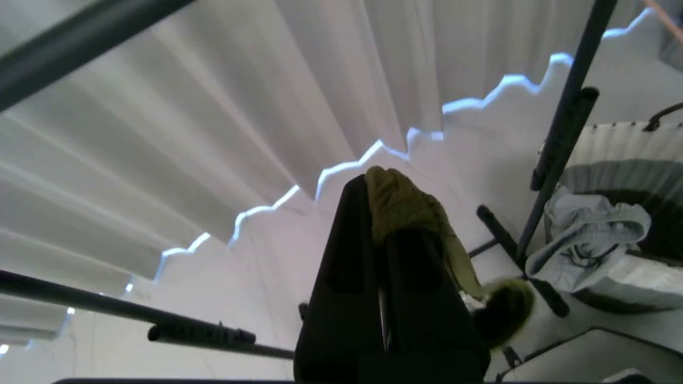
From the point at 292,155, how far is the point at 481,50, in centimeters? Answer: 75.9 centimeters
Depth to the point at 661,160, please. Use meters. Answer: 0.803 meters
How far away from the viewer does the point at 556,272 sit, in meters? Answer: 0.708 meters
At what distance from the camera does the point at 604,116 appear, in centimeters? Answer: 123.6 centimeters
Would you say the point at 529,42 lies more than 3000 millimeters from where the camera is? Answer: nope
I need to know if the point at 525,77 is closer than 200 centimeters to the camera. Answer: yep
